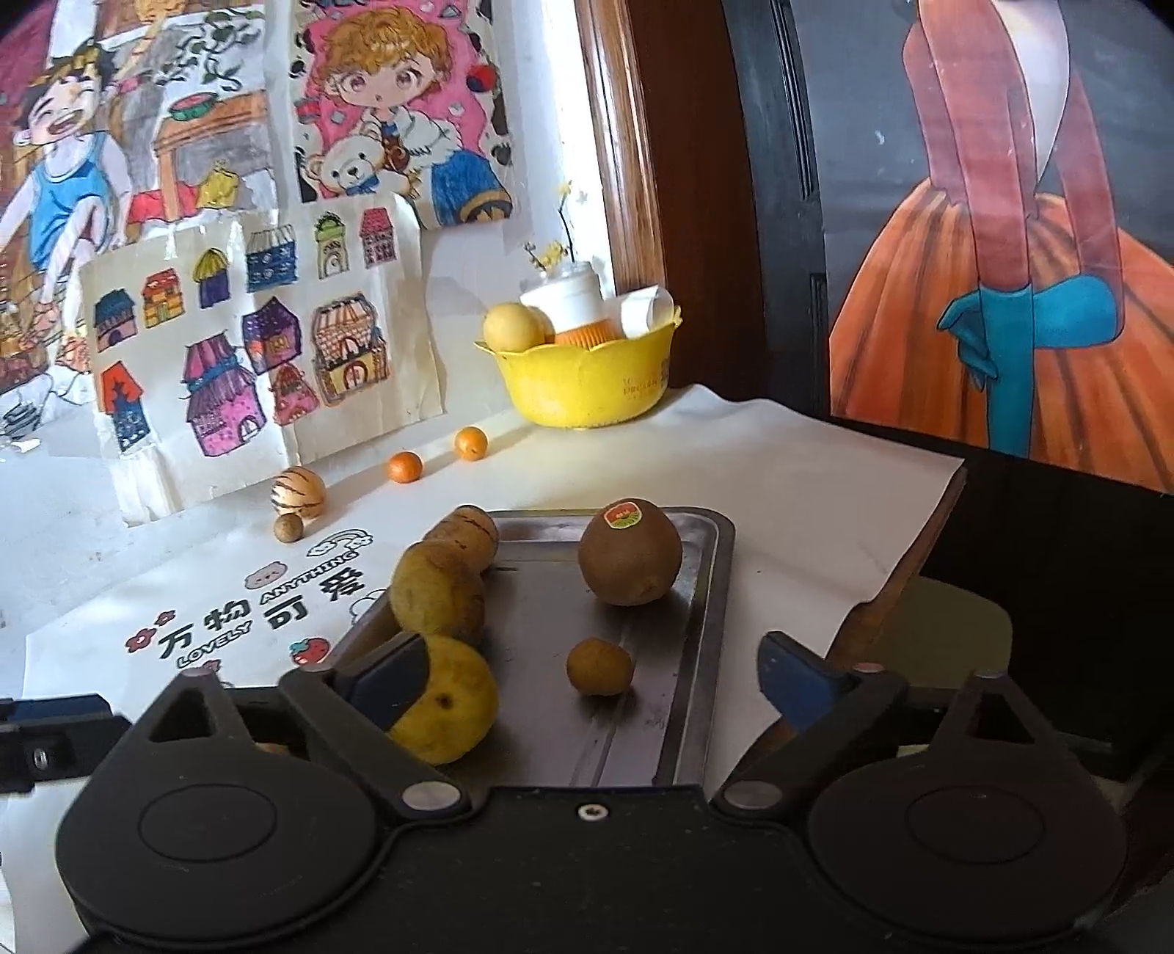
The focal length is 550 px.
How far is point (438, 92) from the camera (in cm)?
46.8
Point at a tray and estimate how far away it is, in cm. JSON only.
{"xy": [704, 624], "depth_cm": 25.1}
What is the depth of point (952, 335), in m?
0.568
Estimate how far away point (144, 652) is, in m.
0.296
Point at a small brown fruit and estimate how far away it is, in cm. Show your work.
Location: (599, 666)
Edge pixels: (566, 667), (634, 667)
Apparent span = 634 - 566 = 68 px
Actual span ≈ 3.0 cm
Distance = focal length · actual span / apparent span = 550 · 3.0 / 68 = 24.3 cm
